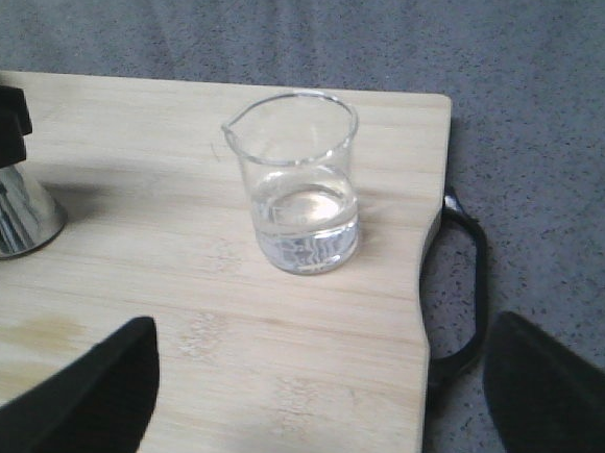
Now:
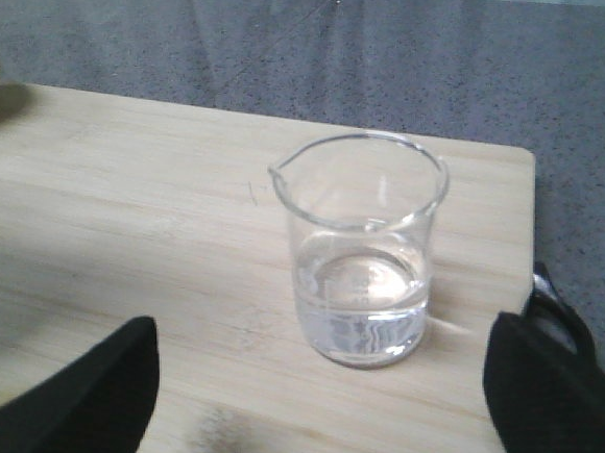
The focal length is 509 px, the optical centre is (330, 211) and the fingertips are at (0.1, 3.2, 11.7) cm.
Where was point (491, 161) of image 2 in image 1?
[415, 108]
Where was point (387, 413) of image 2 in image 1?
[329, 303]
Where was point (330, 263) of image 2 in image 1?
[280, 199]
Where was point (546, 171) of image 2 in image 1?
[465, 112]
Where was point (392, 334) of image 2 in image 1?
[330, 247]
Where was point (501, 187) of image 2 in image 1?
[421, 129]
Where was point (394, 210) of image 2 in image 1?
[321, 150]
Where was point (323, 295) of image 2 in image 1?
[273, 219]
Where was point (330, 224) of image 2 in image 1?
[272, 163]
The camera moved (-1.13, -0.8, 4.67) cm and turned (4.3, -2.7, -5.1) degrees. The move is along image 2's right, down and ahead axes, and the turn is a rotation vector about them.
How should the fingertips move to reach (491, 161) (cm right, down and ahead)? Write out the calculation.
In image 1: (415, 108)
Lens distortion: small
Without the rotation = (415, 108) rotated by (-4.3, 2.7, 5.1) degrees = (446, 155)
Parallax in x = 446 - 491 = -45 px
Pixels from centre = 446 - 330 = 116 px
Depth = (focal length · move right - pixels from centre · move ahead) / parallax = (509 · (-1.13) - 116 · 4.67) / (-45) = (-575.17 - 541.72) / (-45) = -1116.89 / (-45) = 24.8 cm
Right of the camera = (x - centre x) · depth / focal length = (491 - 330) · 24.8 / 509 = 7.8 cm
Down from the camera = (y - centre y) · depth / focal length = (161 - 211) · 24.8 / 509 = -2.4 cm
From the fingertips = (right, down, depth) - fingertips = (7.8, -2.4, 24.8) - (0.1, 3.2, 11.7) = (7.7, -5.6, 13.1) cm
Between the fingers? no
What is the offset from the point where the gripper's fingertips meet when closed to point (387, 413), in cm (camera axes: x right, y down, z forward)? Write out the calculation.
In image 1: (329, 303)
Lens distortion: small
Without the rotation = (329, 303) rotated by (-4.3, 2.7, 5.1) degrees = (343, 344)
Parallax in y = 344 - 413 = -69 px
Pixels from centre = 344 - 211 = 133 px
Depth = (focal length · move down - pixels from centre · move ahead) / parallax = (509 · (-0.8) - 133 · 4.67) / (-69) = (-407.2 - 621.11) / (-69) = -1028.31 / (-69) = 14.9 cm
Right of the camera = (x - centre x) · depth / focal length = (387 - 330) · 14.9 / 509 = 1.7 cm
Down from the camera = (y - centre y) · depth / focal length = (413 - 211) · 14.9 / 509 = 5.9 cm
From the fingertips = (right, down, depth) - fingertips = (1.7, 5.9, 14.9) - (0.1, 3.2, 11.7) = (1.6, 2.7, 3.2) cm
Between the fingers? no
